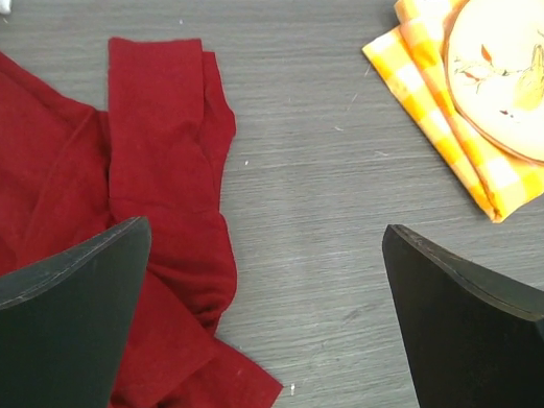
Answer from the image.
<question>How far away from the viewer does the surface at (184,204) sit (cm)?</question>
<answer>Estimated at 32.2 cm.</answer>
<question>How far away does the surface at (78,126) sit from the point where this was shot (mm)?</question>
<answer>It's roughly 332 mm from the lens.</answer>
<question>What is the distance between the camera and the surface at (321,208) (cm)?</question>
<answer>37.1 cm from the camera.</answer>
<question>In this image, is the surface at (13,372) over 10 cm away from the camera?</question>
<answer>Nope</answer>
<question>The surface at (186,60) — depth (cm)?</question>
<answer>Approximately 36.6 cm.</answer>
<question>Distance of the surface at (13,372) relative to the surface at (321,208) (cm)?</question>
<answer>Somewhere around 31.1 cm.</answer>
